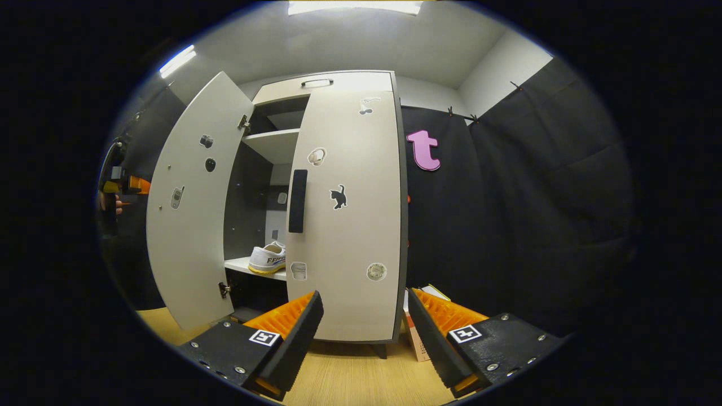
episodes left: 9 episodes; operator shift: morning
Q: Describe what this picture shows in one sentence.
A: A fisheye view past two black and orange gripper fingers shows a pale cabinet decorated with stickers, its left door open and a white shoe on a shelf inside, with dark curtains around it.
Q: is the surface at (509, 197) behind the surface at (428, 171) depth-wise
Answer yes or no.
A: no
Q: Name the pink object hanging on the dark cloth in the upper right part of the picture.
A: It is a pink letter "t".
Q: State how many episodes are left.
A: There are 9 episodes left.
Q: Pick the nearer of the shoe cabinet at (259, 186) and the surface at (418, 205).
A: the shoe cabinet at (259, 186)
Q: Measure the straight-line distance from the surface at (428, 171) to the shoe cabinet at (259, 186). Roughly is fine.
A: 83 cm
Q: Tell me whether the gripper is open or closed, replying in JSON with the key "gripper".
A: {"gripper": "open"}
